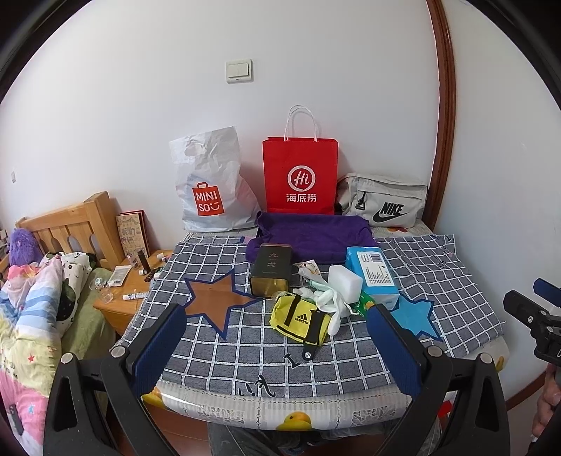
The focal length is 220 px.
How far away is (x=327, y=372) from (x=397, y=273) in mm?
333

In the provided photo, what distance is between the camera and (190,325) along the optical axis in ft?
1.285

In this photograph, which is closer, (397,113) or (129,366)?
(129,366)

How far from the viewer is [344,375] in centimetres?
30.2

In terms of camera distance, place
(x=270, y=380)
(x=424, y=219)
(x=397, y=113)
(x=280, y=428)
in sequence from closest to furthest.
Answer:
(x=280, y=428), (x=270, y=380), (x=397, y=113), (x=424, y=219)

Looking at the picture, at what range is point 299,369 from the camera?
1.052ft

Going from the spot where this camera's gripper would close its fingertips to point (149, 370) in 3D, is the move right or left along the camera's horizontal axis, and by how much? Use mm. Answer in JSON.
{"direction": "left", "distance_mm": 51}

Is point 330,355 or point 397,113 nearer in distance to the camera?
point 330,355

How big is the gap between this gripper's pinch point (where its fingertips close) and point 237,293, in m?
0.358

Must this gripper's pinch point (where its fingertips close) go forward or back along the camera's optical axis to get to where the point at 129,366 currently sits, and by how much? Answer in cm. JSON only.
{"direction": "back", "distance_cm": 7.5}

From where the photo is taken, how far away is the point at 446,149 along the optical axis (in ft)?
2.025

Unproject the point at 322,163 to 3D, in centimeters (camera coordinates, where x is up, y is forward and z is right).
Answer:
(24.4, 61.5, 13.8)

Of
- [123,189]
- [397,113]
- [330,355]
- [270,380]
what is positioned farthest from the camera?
[123,189]

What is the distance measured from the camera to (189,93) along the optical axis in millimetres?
575

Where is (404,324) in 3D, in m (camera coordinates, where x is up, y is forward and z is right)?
(-0.168, 0.368, 0.265)

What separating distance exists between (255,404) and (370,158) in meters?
0.825

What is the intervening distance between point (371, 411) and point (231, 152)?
0.656 metres

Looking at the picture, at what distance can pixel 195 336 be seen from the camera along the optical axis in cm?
37.0

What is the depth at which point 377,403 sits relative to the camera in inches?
9.90

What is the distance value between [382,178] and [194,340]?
0.722m

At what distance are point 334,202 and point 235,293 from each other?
0.435m

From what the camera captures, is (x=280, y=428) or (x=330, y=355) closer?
(x=280, y=428)

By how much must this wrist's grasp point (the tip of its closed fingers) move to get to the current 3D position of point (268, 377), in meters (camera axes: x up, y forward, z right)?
(-0.185, 0.177, -0.014)

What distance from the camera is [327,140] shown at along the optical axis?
643mm

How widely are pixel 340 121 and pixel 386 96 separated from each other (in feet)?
0.723

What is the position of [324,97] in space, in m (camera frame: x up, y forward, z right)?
(0.499, 0.599, 0.161)

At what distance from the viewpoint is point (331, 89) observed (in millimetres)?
581
